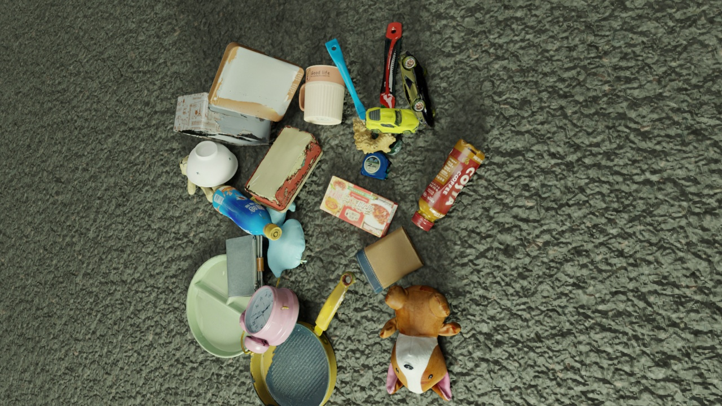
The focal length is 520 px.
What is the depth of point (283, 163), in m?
1.03
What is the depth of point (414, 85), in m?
0.96
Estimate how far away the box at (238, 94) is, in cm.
108.1
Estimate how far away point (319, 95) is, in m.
1.04
